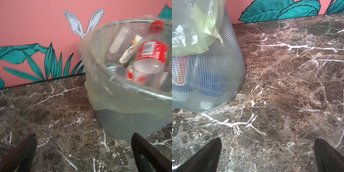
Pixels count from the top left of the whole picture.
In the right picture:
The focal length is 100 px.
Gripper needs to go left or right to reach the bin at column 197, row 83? left
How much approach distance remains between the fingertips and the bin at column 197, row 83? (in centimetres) 9.4
